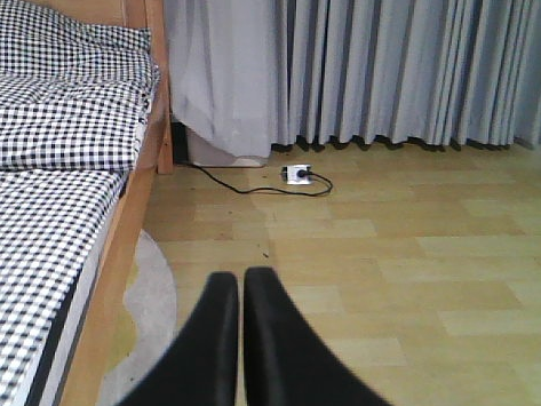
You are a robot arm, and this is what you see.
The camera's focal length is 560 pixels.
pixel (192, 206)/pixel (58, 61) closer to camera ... pixel (58, 61)
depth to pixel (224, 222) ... 6.5 ft
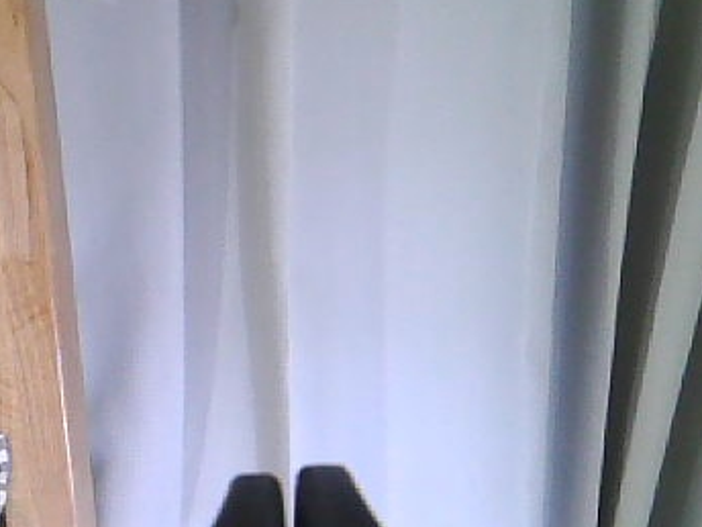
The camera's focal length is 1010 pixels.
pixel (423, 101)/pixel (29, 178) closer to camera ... pixel (29, 178)
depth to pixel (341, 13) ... 2.5 ft
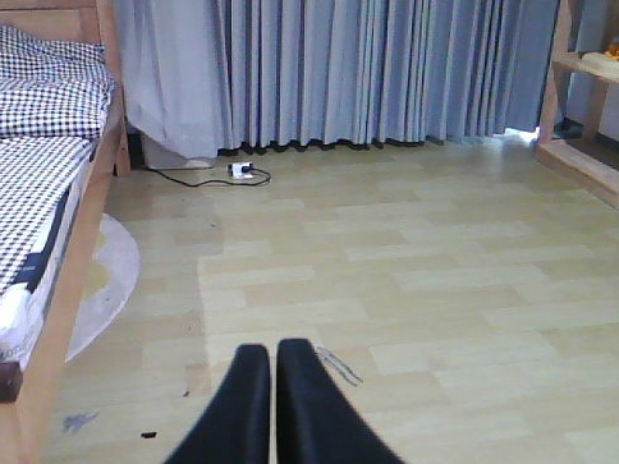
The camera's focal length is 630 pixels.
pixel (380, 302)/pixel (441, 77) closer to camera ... pixel (380, 302)
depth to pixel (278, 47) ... 9.8 ft
